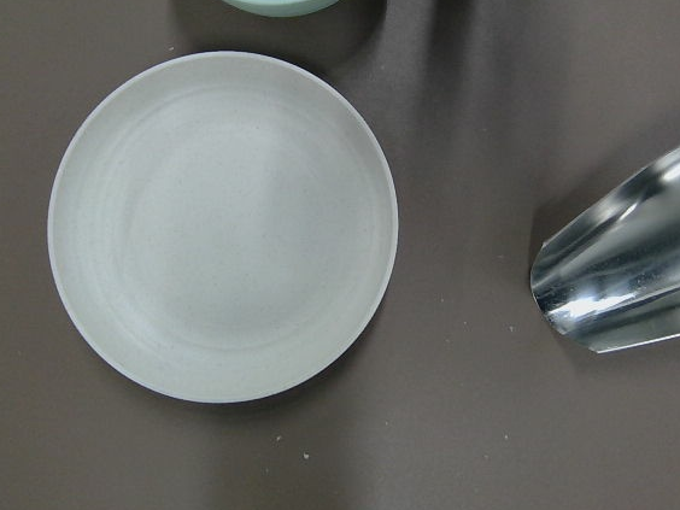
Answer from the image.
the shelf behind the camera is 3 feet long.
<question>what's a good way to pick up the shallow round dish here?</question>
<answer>grip it by the rim</answer>
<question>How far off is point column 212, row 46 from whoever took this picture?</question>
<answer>approximately 34.9 centimeters</answer>
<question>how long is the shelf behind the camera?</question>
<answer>the shelf is 3 feet long.</answer>
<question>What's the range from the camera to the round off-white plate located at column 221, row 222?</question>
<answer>approximately 34.2 centimeters</answer>
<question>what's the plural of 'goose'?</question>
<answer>geese</answer>
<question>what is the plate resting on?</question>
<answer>a dark brownish-grey surface</answer>
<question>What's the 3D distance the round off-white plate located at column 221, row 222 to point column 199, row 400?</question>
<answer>approximately 10.5 centimeters</answer>
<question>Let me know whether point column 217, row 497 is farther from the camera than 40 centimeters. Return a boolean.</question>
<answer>false</answer>
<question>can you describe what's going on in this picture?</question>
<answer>a pale round plate with nothing on it sits on a dark brownish-grey surface. a shiny curved metal object pokes in from the right, and part of a light green round item shows at the top. there are a few tiny crumbs or specks scattered around.</answer>
